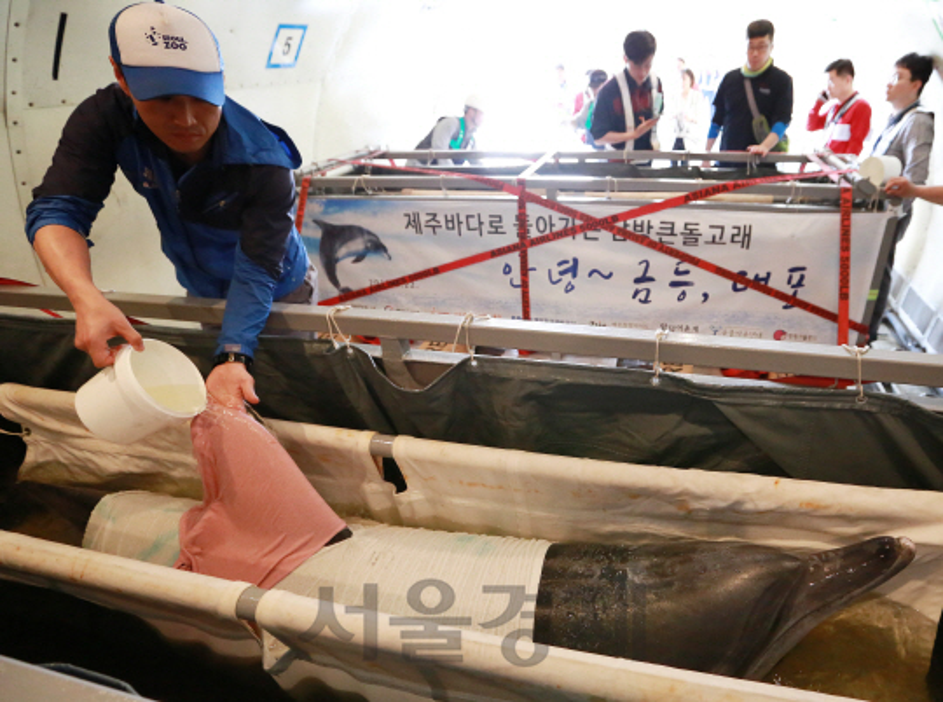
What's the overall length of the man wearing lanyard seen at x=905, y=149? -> about 1.52 metres
